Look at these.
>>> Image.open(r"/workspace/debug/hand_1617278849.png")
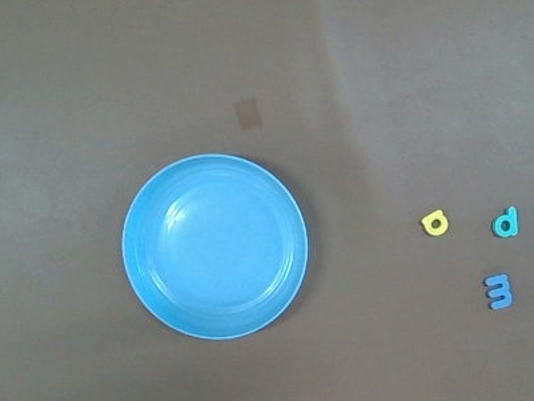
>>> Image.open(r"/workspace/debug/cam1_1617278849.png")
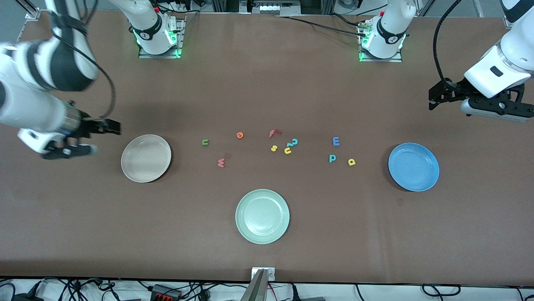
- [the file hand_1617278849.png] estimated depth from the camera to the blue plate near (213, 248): 57.3 cm
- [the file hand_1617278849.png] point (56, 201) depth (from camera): 59.9 cm
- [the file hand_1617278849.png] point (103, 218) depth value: 59.3 cm
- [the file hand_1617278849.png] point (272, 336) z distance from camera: 57.3 cm
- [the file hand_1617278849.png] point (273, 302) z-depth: 55.8 cm
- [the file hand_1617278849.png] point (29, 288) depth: 60.5 cm
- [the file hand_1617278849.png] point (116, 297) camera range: 59.4 cm
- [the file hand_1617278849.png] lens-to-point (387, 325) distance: 55.7 cm
